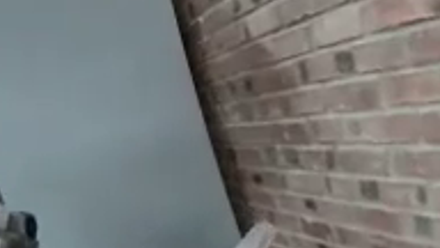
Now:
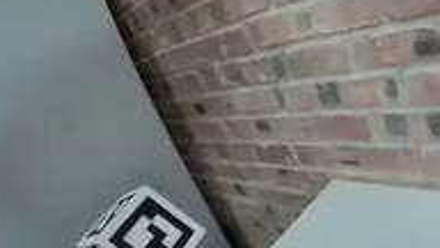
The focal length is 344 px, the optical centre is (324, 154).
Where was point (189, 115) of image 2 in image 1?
[247, 182]
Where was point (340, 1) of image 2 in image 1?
[386, 118]
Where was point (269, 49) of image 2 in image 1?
[323, 144]
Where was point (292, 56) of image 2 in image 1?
[342, 153]
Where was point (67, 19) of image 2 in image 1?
[157, 88]
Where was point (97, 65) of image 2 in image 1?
[177, 130]
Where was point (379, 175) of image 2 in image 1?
out of view
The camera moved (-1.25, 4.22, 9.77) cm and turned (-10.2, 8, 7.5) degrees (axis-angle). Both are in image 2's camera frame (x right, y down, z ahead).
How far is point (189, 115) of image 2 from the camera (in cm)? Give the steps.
Same point in image 1: (247, 182)
Lens distortion: too large to triangulate
Estimated depth: about 80.0 cm
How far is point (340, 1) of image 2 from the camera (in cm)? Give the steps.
Same point in image 1: (386, 118)
Lens distortion: too large to triangulate
Estimated depth: about 43.9 cm
